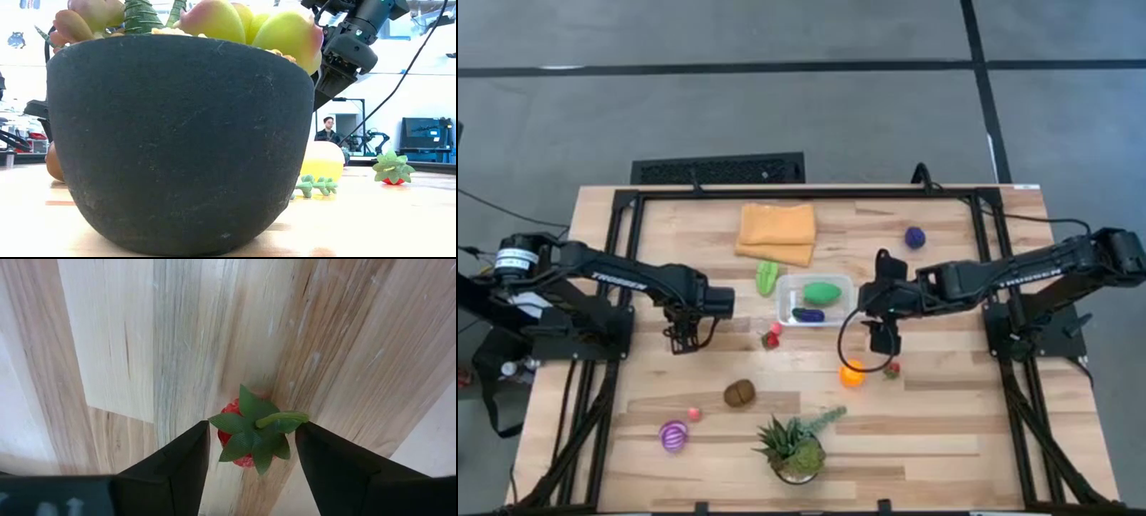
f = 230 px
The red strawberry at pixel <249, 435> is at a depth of 0.10 m.
